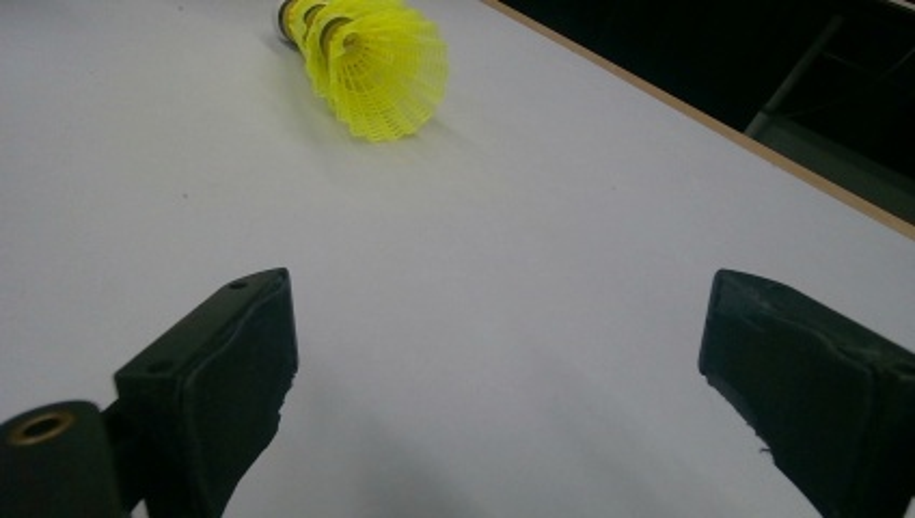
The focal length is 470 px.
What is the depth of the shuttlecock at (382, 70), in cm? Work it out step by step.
Actual size ≈ 7.1 cm
Edges: (307, 70), (447, 70)
Size in pixels = 447 - 307 = 140 px
Depth = focal length × actual size / size in pixels = 470 × 7.1 / 140 = 23.8 cm
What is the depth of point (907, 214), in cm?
133.9
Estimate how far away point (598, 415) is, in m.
0.158
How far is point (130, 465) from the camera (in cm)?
5.8
